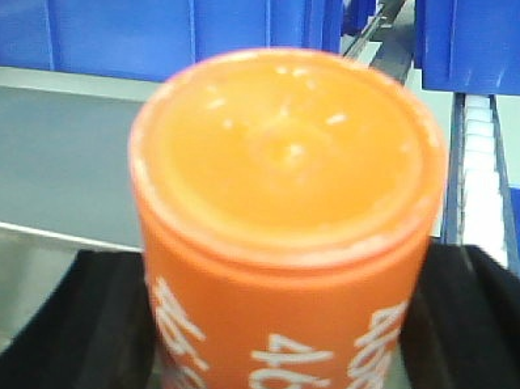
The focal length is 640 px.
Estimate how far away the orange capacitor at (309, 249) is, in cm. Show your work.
Real span ≈ 3.9 cm
Edge pixels: (144, 249), (427, 249)
Apparent span = 427 − 144 = 283 px
Distance from the camera = focal length × real span / apparent span = 640 × 3.9 / 283 = 8.8 cm
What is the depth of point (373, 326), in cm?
8.9
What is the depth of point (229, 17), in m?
0.536
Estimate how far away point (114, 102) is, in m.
0.547
